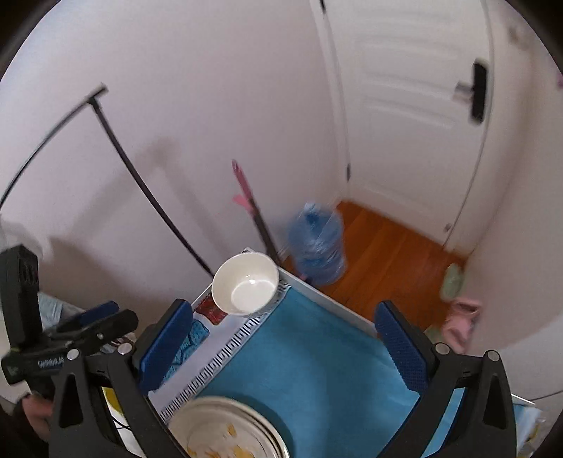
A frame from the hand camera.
Quick check: width of the white bowl? approximately 11.6 centimeters
How far from the camera would you say the blue-clothed table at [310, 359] is? approximately 27.9 centimeters
What's the distance from my viewpoint to the white bowl? approximately 36.5 centimeters
